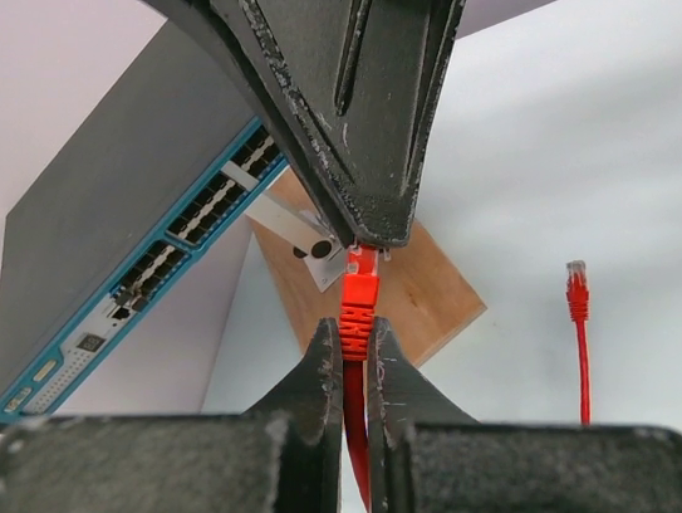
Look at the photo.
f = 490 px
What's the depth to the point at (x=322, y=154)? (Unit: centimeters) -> 12.2 cm.
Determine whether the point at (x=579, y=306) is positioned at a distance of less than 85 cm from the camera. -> Yep.
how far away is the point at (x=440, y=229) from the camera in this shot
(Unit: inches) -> 22.7 in.
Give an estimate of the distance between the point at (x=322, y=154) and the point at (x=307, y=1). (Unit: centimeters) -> 3.5 cm.
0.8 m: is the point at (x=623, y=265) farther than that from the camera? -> Nope.
